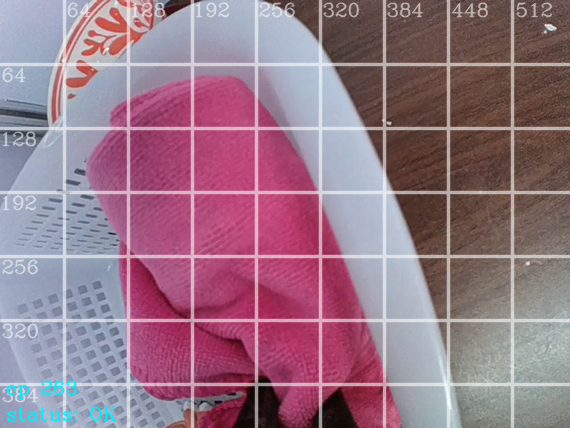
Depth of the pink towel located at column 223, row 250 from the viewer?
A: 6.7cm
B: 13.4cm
A: 6.7cm
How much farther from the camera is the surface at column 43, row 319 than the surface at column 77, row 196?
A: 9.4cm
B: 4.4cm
B: 4.4cm
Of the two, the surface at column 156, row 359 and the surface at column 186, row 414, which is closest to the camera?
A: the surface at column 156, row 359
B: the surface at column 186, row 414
A: the surface at column 156, row 359
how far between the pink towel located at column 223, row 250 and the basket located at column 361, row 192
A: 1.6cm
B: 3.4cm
B: 3.4cm
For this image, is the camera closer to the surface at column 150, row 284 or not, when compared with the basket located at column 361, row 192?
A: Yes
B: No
B: No
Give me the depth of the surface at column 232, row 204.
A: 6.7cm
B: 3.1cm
A: 6.7cm
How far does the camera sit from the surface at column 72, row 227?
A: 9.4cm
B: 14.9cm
B: 14.9cm
